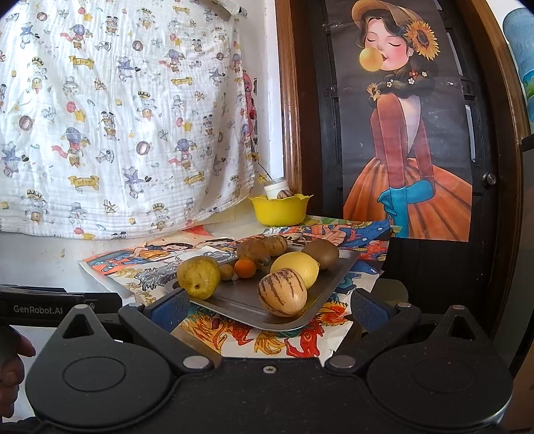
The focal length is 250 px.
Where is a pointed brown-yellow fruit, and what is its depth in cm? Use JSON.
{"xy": [199, 274], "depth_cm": 28.8}
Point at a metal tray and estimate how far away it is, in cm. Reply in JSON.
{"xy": [236, 300], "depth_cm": 29.9}
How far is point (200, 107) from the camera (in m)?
0.630
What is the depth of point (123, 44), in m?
0.408
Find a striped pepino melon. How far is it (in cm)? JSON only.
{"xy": [282, 292], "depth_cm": 24.3}
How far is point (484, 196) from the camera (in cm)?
74.9
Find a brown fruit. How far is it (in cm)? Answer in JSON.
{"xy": [251, 249], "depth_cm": 39.8}
